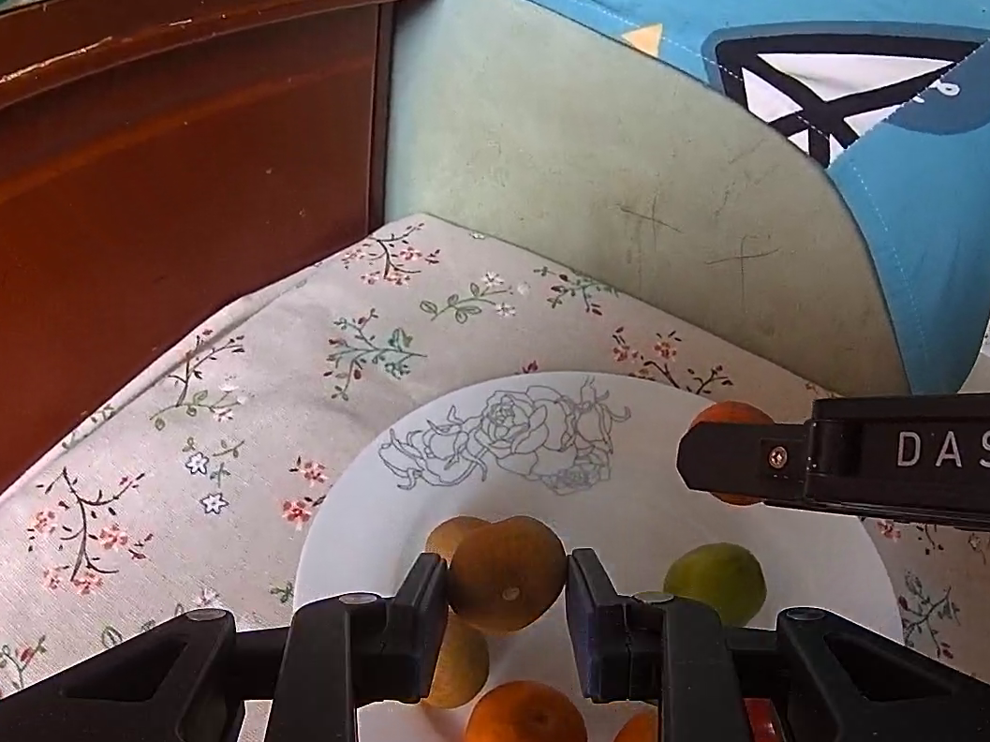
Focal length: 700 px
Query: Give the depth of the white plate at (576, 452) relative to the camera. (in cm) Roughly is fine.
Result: approximately 27cm
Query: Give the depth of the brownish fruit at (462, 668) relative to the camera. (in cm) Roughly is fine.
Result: approximately 18cm
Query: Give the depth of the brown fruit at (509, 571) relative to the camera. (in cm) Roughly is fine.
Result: approximately 14cm
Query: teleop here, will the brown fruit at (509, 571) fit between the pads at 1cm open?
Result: no
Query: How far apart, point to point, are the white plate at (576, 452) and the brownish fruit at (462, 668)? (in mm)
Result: approximately 109mm
